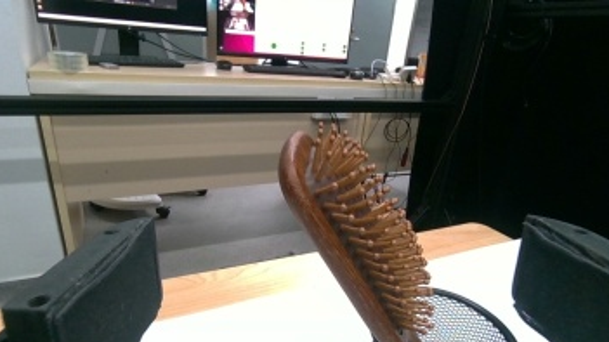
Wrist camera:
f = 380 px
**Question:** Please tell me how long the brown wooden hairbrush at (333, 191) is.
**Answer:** ~12.3 cm

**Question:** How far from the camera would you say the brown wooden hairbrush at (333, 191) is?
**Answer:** ~16.9 cm

